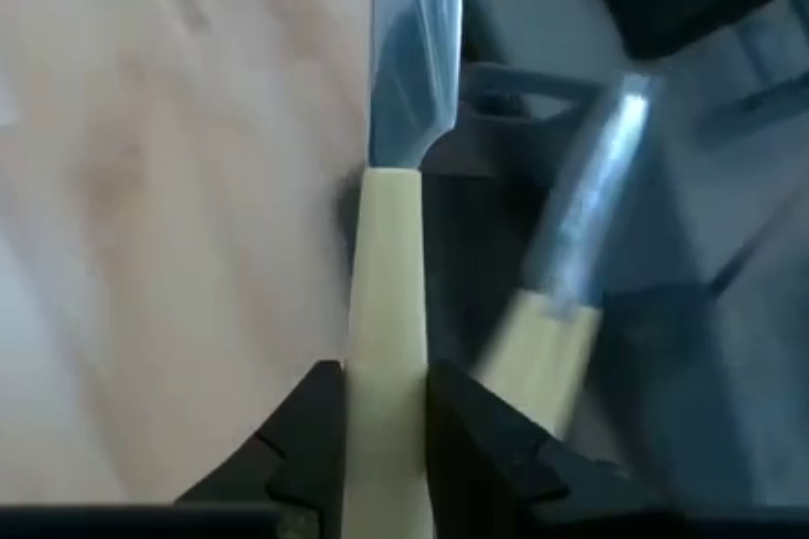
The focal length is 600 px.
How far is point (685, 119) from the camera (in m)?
2.485
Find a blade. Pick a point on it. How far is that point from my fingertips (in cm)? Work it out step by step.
Where the fingertips would meet: at (389, 385), depth ≈ 10.9 cm
Blade: at (411, 46), depth ≈ 10.2 cm
Ahead = object depth - fingertip depth = 10.2 - 10.9 = -0.7 cm
Right of the fingertips ≈ 0.3 cm
Down from the fingertips ≈ -6.0 cm
Distance = √(ahead² + right² + down²) = √((-0.7)² + 0.3² + (-6.0)²) = 6.0 cm
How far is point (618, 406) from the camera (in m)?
0.303
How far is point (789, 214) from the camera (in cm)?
288.6
